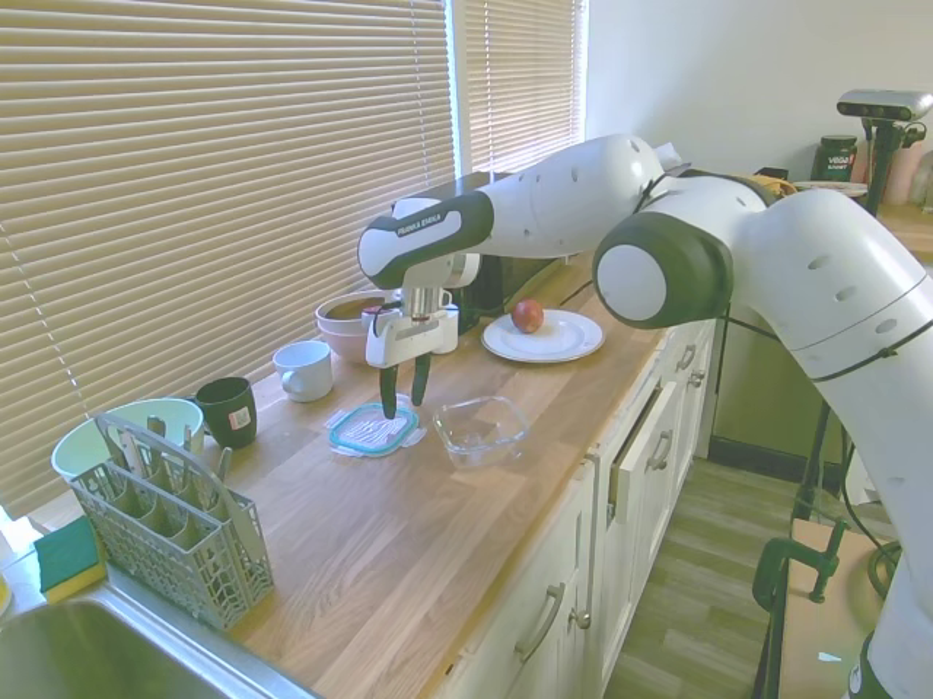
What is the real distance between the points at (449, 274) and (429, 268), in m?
0.04
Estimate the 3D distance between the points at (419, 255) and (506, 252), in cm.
11.2
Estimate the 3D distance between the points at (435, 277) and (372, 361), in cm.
16.9
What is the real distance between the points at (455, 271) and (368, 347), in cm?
17.9
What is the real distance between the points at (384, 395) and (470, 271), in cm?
25.3
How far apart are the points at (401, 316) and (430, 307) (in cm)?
5.1
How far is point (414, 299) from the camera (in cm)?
88.5
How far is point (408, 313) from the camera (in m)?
0.89
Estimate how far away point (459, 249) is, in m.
0.67
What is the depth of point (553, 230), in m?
0.61
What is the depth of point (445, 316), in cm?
99.7
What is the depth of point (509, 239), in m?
0.64
